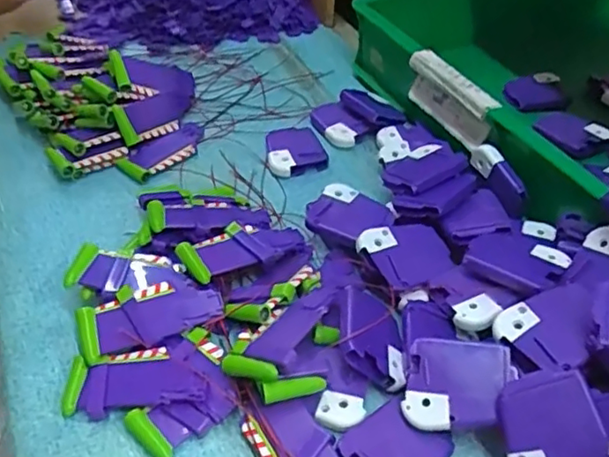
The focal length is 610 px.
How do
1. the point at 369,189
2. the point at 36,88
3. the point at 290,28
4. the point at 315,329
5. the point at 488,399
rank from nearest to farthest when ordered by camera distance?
the point at 488,399, the point at 315,329, the point at 369,189, the point at 36,88, the point at 290,28

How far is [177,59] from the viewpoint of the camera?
2.207 feet

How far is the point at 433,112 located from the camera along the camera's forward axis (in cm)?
53.8

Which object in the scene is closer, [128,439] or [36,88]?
[128,439]

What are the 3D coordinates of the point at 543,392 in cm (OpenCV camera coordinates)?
(12.8, 8.8, 32.9)

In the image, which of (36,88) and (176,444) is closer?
(176,444)

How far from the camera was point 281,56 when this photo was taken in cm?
67.1

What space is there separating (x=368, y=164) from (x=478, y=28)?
0.344m

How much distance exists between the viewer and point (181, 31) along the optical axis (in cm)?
69.0

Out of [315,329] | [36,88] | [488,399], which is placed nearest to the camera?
[488,399]

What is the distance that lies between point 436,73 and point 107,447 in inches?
14.64

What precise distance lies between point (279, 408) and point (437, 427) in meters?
0.091

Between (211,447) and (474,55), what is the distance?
568 millimetres

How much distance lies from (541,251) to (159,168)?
32.0 cm

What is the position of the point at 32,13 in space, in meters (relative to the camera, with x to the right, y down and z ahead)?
(-0.361, -0.285, 0.809)

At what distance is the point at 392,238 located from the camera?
43.8 centimetres

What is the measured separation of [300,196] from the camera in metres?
0.522

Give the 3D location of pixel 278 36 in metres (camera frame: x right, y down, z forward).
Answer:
(-0.030, -0.223, 0.712)

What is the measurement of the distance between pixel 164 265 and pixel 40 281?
9.4cm

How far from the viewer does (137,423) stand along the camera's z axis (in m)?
0.356

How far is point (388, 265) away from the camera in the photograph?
0.423 m

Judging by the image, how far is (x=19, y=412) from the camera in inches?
14.60

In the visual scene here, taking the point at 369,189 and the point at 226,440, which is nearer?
the point at 226,440
